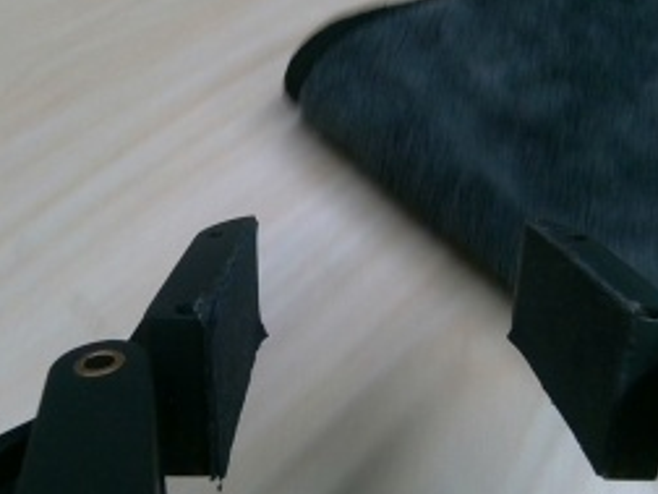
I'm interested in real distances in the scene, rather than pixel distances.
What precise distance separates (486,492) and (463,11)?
15.8 centimetres

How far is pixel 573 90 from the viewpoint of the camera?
7.39 inches

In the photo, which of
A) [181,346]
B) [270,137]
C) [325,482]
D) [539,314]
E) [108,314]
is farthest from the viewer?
[270,137]

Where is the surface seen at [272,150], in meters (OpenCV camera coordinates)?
(-0.018, -0.032, 0.185)

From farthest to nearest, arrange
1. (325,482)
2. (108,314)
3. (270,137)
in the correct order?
(270,137), (108,314), (325,482)

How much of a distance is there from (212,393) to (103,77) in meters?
0.165

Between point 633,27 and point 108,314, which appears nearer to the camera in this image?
point 108,314

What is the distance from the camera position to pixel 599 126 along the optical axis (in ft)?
0.590

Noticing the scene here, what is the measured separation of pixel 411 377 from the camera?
0.482 feet

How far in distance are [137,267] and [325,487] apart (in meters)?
0.078

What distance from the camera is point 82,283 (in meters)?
0.158

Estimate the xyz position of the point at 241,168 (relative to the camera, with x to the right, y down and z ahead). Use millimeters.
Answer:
(-28, -25, 181)

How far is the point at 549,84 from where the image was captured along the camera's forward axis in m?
0.188

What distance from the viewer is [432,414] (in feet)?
0.466

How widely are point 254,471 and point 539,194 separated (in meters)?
0.108

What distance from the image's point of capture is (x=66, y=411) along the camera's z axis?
62mm

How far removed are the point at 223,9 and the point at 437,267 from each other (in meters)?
0.139

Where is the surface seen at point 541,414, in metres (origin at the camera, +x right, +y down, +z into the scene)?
(0.053, 0.042, 0.143)

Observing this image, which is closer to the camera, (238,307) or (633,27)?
(238,307)

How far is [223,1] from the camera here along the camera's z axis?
0.227 m

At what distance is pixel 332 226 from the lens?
170mm

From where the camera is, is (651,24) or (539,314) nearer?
(539,314)
